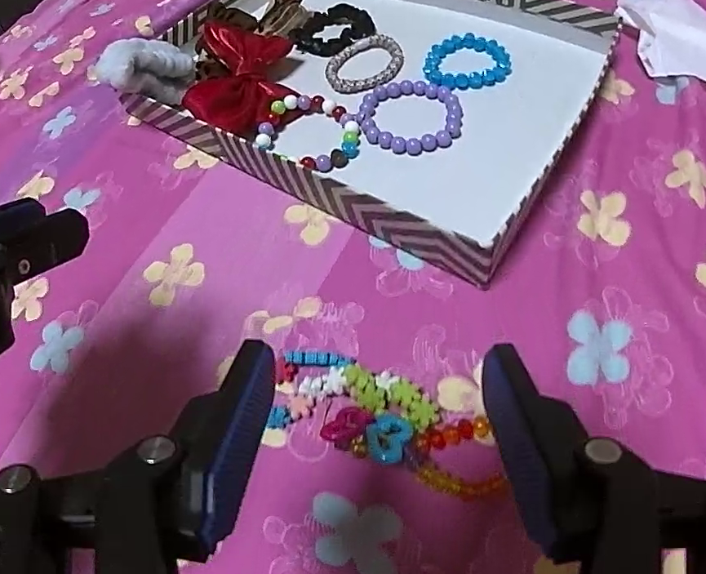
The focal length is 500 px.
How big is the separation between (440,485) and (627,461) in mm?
130

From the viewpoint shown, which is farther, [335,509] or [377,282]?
[377,282]

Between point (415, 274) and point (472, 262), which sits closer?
point (472, 262)

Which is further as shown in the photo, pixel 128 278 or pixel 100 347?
pixel 128 278

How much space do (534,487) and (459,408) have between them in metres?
0.131

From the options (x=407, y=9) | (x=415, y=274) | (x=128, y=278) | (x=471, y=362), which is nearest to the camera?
(x=471, y=362)

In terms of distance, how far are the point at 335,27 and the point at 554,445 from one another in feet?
1.274

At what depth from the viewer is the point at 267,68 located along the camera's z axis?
327 millimetres

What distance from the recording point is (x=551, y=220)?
0.244 metres

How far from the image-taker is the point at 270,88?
31.7 centimetres

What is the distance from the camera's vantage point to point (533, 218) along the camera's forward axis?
24.7cm

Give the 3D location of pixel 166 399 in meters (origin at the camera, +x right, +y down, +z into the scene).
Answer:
(-0.093, 0.058, 0.235)

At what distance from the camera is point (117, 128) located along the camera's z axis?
36.4cm

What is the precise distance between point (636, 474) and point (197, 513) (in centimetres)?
7.2

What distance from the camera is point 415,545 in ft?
0.601

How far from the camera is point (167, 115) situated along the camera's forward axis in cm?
31.0

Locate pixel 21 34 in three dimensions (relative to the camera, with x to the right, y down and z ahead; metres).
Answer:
(-0.513, -0.361, 0.565)

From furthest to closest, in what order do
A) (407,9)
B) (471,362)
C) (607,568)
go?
(407,9) > (471,362) > (607,568)

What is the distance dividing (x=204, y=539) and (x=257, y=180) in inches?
10.09

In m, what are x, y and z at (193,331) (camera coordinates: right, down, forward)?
(-0.083, 0.025, 0.253)

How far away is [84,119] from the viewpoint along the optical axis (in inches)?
15.02

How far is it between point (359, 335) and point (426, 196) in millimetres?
88

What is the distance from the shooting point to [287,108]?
0.312 m
